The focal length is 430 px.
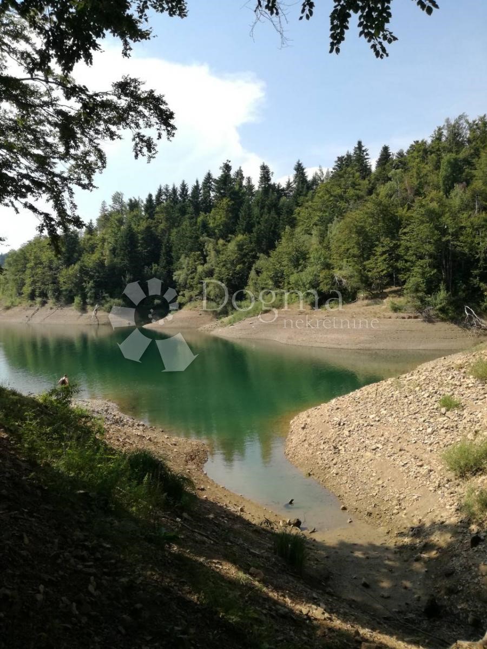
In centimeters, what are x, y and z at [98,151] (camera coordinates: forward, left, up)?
(745, 253, 302)

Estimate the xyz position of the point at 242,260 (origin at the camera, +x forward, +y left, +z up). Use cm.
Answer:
(7012, 13, 1054)

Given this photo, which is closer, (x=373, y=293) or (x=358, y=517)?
(x=358, y=517)

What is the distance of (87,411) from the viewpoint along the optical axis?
13.4 metres

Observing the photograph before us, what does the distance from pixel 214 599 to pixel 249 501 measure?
7.54 meters

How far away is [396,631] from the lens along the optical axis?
19.8 feet

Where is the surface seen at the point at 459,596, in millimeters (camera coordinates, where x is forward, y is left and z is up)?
(7023, -3559, -4477)

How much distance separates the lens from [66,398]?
11820mm

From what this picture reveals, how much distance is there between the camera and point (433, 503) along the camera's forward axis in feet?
32.5

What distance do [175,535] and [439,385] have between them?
11384 millimetres

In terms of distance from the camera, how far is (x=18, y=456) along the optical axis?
20.6 ft

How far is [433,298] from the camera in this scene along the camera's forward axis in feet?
129

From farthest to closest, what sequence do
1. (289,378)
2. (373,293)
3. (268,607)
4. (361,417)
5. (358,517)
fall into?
(373,293), (289,378), (361,417), (358,517), (268,607)

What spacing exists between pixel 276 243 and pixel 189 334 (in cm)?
2353

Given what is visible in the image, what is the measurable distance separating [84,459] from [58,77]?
632 centimetres

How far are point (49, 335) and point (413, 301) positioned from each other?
157ft

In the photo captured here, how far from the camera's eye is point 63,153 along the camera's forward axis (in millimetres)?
7418

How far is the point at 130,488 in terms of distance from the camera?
6.84 m

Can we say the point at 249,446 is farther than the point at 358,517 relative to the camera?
Yes

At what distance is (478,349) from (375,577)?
36.8 feet

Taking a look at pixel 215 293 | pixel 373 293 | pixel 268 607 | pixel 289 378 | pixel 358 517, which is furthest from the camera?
pixel 215 293

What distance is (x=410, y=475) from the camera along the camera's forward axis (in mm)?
11133

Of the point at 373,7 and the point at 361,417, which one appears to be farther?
the point at 361,417
